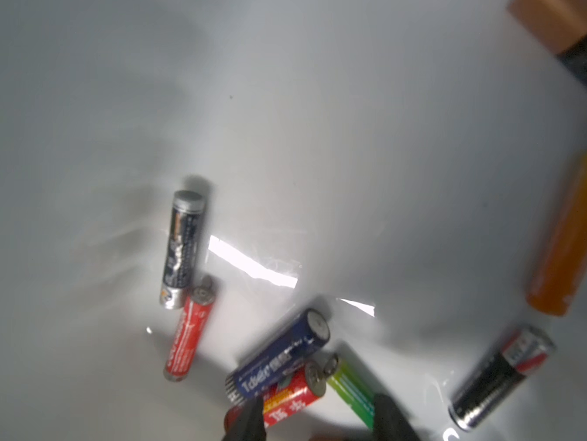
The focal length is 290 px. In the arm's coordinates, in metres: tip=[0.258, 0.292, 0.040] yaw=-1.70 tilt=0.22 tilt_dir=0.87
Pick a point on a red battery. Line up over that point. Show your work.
Red battery: at (200, 300)
Spot straight below the gripper: (322, 353)
Offset right in the image ≈ -0.046 m
Offset up in the image ≈ 0.021 m
Image right, in the arm's axes = (cos(yaw), sin(yaw)) = (cos(-1.70), sin(-1.70)) = (-0.129, -0.992)
Image up, in the arm's axes = (-sin(yaw), cos(yaw)) = (0.992, -0.129)
Move = offset right × image right + offset up × image up = -0.046 × (-0.129, -0.992) + 0.021 × (0.992, -0.129) = (0.027, 0.043) m
Goal = tip + move = (0.258, 0.292) + (0.027, 0.043) = (0.285, 0.335) m
Length of the move = √(0.027² + 0.043²) = 0.051 m
Lined up already (within 0.02 m)? 0.051 ≥ 0.02, so no
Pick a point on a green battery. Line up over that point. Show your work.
Green battery: at (355, 392)
Spot straight below the gripper: (322, 353)
Offset right in the image ≈ 0.014 m
Offset up in the image ≈ -0.010 m
Image right, in the arm's axes = (cos(yaw), sin(yaw)) = (cos(-1.70), sin(-1.70)) = (-0.129, -0.992)
Image up, in the arm's axes = (-sin(yaw), cos(yaw)) = (0.992, -0.129)
Move = offset right × image right + offset up × image up = 0.014 × (-0.129, -0.992) + (-0.010) × (0.992, -0.129) = (-0.012, -0.013) m
Goal = tip + move = (0.258, 0.292) + (-0.012, -0.013) = (0.246, 0.279) m
Length of the move = √((-0.012)² + (-0.013)²) = 0.018 m
Lined up already (within 0.02 m)? 0.018 < 0.02, so yes
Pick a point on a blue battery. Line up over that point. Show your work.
Blue battery: at (282, 356)
Spot straight below the gripper: (322, 353)
Offset right in the image ≈ -0.014 m
Offset up in the image ≈ 0.004 m
Image right, in the arm's axes = (cos(yaw), sin(yaw)) = (cos(-1.70), sin(-1.70)) = (-0.129, -0.992)
Image up, in the arm's axes = (-sin(yaw), cos(yaw)) = (0.992, -0.129)
Move = offset right × image right + offset up × image up = -0.014 × (-0.129, -0.992) + 0.004 × (0.992, -0.129) = (0.006, 0.013) m
Goal = tip + move = (0.258, 0.292) + (0.006, 0.013) = (0.264, 0.305) m
Length of the move = √(0.006² + 0.013²) = 0.014 m
Lined up already (within 0.02 m)? 0.014 < 0.02, so yes
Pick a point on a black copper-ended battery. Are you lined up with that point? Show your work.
Black copper-ended battery: at (576, 8)
Spot straight below the gripper: (322, 353)
Offset right in the image ≈ 0.054 m
Offset up in the image ≈ 0.103 m
Image right, in the arm's axes = (cos(yaw), sin(yaw)) = (cos(-1.70), sin(-1.70)) = (-0.129, -0.992)
Image up, in the arm's axes = (-sin(yaw), cos(yaw)) = (0.992, -0.129)
Move = offset right × image right + offset up × image up = 0.054 × (-0.129, -0.992) + 0.103 × (0.992, -0.129) = (0.095, -0.067) m
Goal = tip + move = (0.258, 0.292) + (0.095, -0.067) = (0.353, 0.225) m
Length of the move = √(0.095² + (-0.067)²) = 0.116 m
Lined up (within 0.02 m)? 0.116 ≥ 0.02, so no
